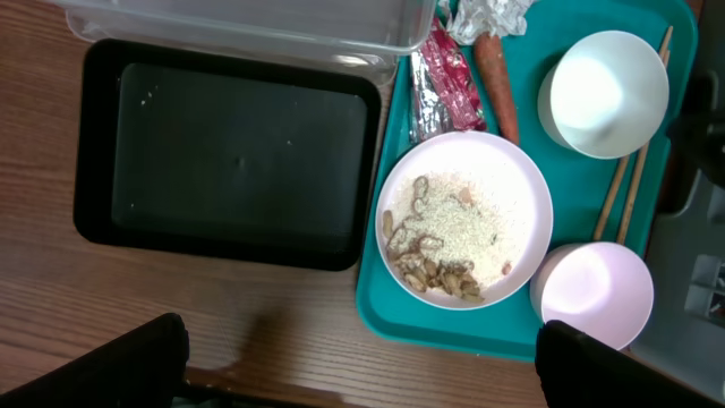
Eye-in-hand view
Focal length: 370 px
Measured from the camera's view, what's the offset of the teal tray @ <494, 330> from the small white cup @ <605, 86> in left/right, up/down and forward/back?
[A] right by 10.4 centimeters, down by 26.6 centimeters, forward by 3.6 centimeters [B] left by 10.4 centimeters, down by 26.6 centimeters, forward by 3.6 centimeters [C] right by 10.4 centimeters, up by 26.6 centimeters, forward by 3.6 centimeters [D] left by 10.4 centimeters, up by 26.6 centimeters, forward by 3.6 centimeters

[B]

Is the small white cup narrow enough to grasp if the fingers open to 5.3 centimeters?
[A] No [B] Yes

[A]

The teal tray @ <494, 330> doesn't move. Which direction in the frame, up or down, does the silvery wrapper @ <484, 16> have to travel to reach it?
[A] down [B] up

[A]

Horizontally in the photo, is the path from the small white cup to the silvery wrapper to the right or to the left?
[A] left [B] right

[A]

